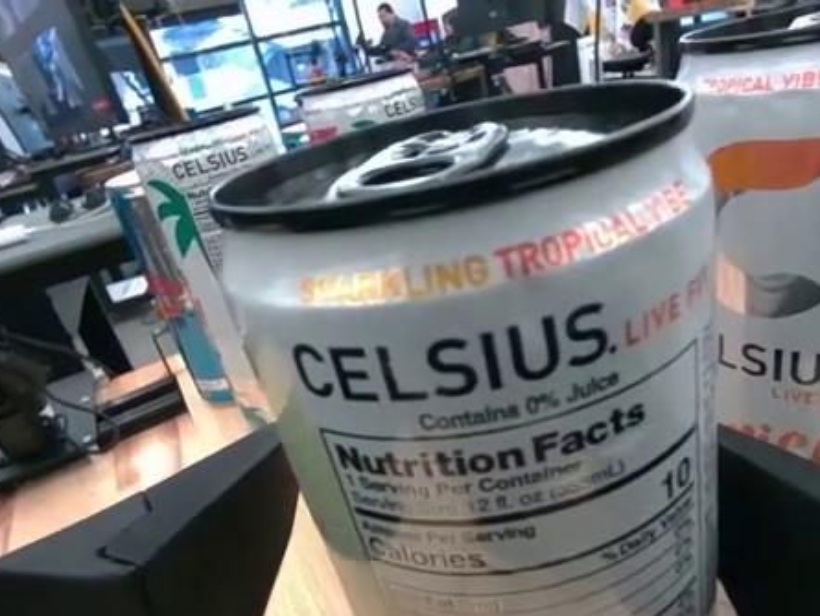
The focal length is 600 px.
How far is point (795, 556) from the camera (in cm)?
7.7
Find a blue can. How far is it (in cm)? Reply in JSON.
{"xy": [126, 196], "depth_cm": 29.4}
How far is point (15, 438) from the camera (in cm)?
59.8
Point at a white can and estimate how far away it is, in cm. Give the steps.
Position in the image: (360, 102)
Opposite edges: (303, 118), (419, 85)
Apparent size = √((419 - 303)² + (118 - 85)²) = 121 px
True size ≈ 5.5 cm
Depth = focal length × true size / apparent size = 600 × 5.5 / 121 = 27.3 cm
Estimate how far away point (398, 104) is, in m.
0.265
